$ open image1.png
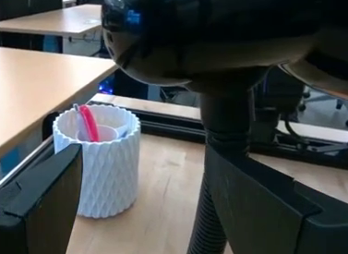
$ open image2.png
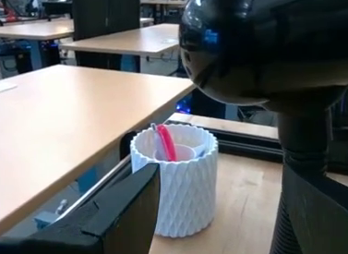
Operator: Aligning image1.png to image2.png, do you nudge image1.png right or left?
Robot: right
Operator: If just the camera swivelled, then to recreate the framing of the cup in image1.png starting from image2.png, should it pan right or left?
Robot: right
